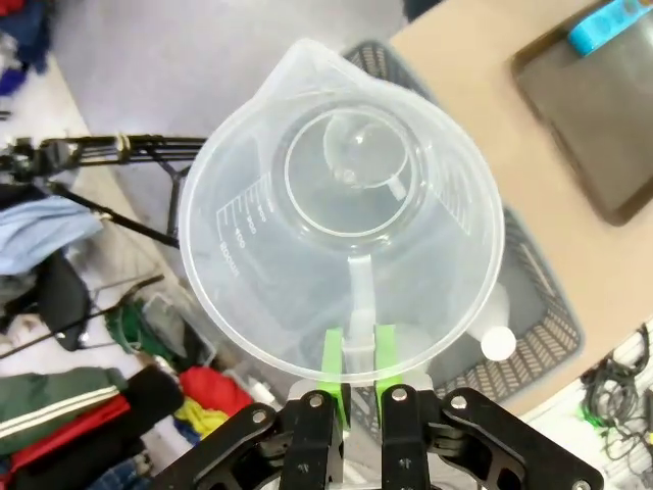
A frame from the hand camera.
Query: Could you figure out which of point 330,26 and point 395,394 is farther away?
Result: point 330,26
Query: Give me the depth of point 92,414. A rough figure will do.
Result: approximately 90 centimeters
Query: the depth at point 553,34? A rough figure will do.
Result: approximately 38 centimeters
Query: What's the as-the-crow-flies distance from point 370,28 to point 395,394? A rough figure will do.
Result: approximately 151 centimeters
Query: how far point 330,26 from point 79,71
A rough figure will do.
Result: approximately 149 centimeters
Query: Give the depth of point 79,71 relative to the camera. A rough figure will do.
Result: approximately 162 centimeters
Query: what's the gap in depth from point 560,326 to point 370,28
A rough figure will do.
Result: approximately 86 centimeters
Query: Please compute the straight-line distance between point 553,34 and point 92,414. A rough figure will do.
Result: approximately 142 centimeters
